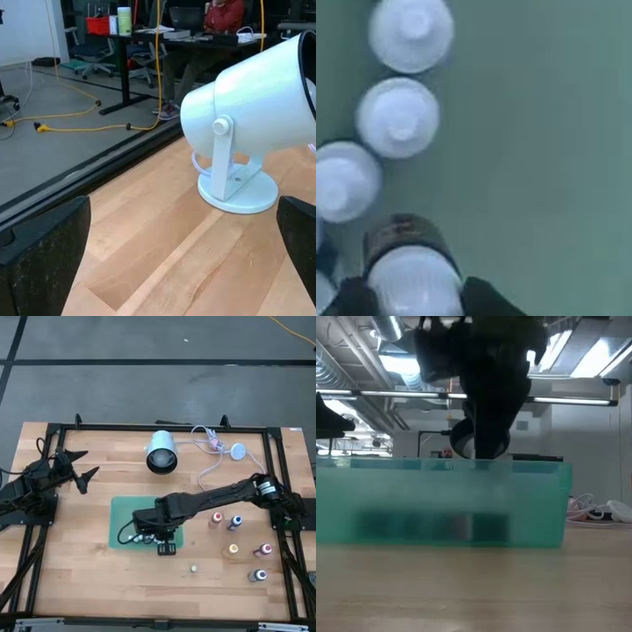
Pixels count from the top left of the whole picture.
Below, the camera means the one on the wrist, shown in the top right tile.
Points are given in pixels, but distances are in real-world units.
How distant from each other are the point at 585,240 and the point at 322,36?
0.304 ft

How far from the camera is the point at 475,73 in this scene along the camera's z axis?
170 millimetres

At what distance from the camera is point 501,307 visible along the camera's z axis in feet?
0.307

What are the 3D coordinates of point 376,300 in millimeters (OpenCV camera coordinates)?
(-16, 23, 95)

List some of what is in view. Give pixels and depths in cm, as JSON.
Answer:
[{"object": "white-capped bottle", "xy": [410, 292], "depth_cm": 9.7}]

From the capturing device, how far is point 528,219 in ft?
0.582

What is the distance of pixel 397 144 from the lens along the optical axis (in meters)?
0.129

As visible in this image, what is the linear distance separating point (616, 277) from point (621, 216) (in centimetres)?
1.8

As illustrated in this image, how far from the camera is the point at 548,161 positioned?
0.176 m

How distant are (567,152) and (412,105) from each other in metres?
0.062

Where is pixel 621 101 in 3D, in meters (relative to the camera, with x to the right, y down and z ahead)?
(0.038, -0.014, 0.177)

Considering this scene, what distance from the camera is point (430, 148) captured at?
0.559 ft

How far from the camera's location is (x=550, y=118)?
17.5 centimetres

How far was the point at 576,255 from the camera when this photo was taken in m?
0.181

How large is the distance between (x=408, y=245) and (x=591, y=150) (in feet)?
0.276
